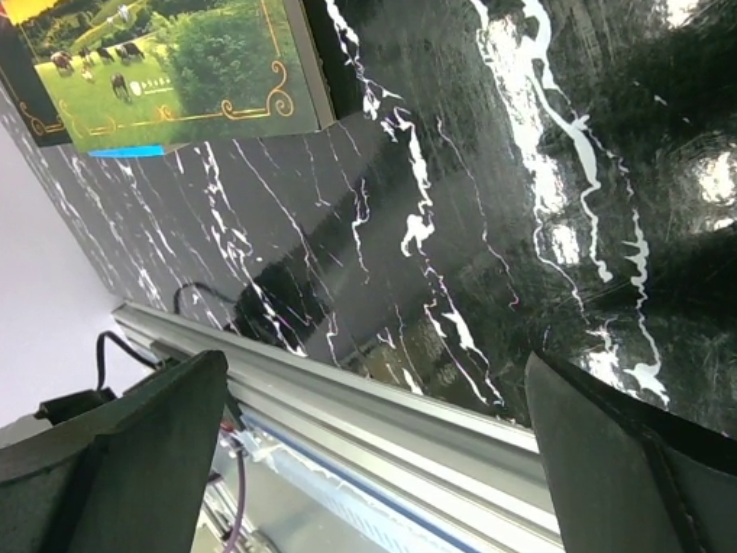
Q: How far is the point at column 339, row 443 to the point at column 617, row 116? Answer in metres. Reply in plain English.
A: Measured point to point, the point at column 339, row 443 and the point at column 617, row 116 are 0.290 m apart.
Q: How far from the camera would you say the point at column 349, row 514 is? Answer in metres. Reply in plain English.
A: The z-distance from the camera to the point at column 349, row 514 is 0.421 m.
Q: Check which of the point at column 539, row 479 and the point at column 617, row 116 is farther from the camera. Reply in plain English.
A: Comparing the point at column 539, row 479 with the point at column 617, row 116, the object at greater depth is the point at column 539, row 479.
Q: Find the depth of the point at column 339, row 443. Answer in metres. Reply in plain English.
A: From where the picture was taken, the point at column 339, row 443 is about 0.359 m away.
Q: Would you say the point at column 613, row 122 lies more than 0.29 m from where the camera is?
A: no
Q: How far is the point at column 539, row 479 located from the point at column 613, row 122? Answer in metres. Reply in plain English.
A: In the real scene, the point at column 539, row 479 and the point at column 613, row 122 are separated by 0.146 m, point to point.
